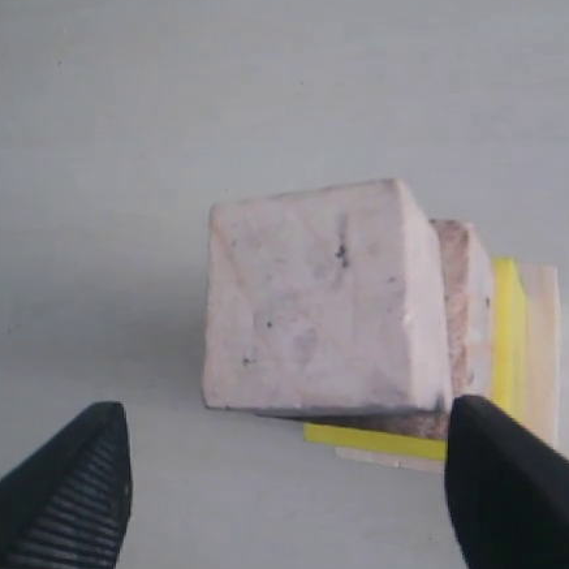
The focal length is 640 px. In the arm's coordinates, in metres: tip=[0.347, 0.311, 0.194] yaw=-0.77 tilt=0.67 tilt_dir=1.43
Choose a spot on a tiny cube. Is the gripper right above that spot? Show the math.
Tiny cube: at (315, 300)
Where the gripper would land: (387, 423)
Error right in the image ≈ 0.007 m (measured parallel to the ground, though from here the point appears left of the landing spot)
Error up in the image ≈ 0.027 m
Image right, in the arm's axes = (cos(yaw), sin(yaw)) = (cos(-0.77), sin(-0.77)) = (0.718, -0.696)
Image up, in the arm's axes = (-sin(yaw), cos(yaw)) = (0.696, 0.718)
Move = error right × image right + error up × image up = 0.007 × (0.718, -0.696) + 0.027 × (0.696, 0.718) = (0.024, 0.015) m
Target = tip + move = (0.347, 0.311) + (0.024, 0.015) = (0.371, 0.326) m
Distance to move = √(0.024² + 0.015²) = 0.028 m
Lined up (within 0.02 m)? 0.028 ≥ 0.02, so no
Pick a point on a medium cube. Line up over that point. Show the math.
Medium cube: at (468, 305)
Where the gripper would land: (387, 423)
Error right in the image ≈ 0.029 m
Error up in the image ≈ 0.029 m
Image right, in the arm's axes = (cos(yaw), sin(yaw)) = (cos(-0.77), sin(-0.77)) = (0.718, -0.696)
Image up, in the arm's axes = (-sin(yaw), cos(yaw)) = (0.696, 0.718)
Move = error right × image right + error up × image up = 0.029 × (0.718, -0.696) + 0.029 × (0.696, 0.718) = (0.041, 0.001) m
Target = tip + move = (0.347, 0.311) + (0.041, 0.001) = (0.388, 0.312) m
Distance to move = √(0.041² + 0.001²) = 0.041 m
Lined up to begin with (within 0.02 m)? 0.041 ≥ 0.02, so no
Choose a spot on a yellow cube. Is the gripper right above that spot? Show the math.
Yellow cube: at (507, 333)
Where the gripper would land: (387, 423)
Error right in the image ≈ 0.033 m
Error up in the image ≈ 0.026 m
Image right, in the arm's axes = (cos(yaw), sin(yaw)) = (cos(-0.77), sin(-0.77)) = (0.718, -0.696)
Image up, in the arm's axes = (-sin(yaw), cos(yaw)) = (0.696, 0.718)
Move = error right × image right + error up × image up = 0.033 × (0.718, -0.696) + 0.026 × (0.696, 0.718) = (0.042, -0.004) m
Target = tip + move = (0.347, 0.311) + (0.042, -0.004) = (0.389, 0.307) m
Distance to move = √(0.042² + (-0.004)²) = 0.042 m
Lined up (within 0.02 m)? 0.042 ≥ 0.02, so no
